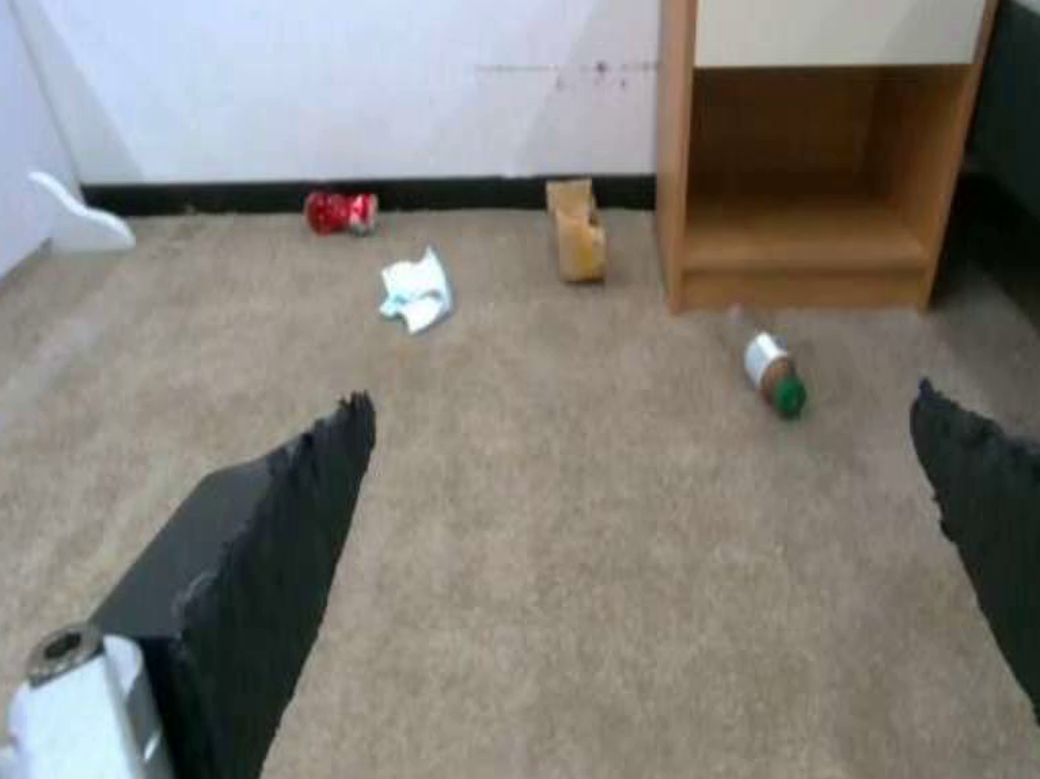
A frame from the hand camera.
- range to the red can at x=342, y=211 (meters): 1.158
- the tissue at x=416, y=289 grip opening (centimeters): 11.0
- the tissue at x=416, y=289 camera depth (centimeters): 101.0
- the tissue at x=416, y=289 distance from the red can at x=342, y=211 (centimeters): 26.0
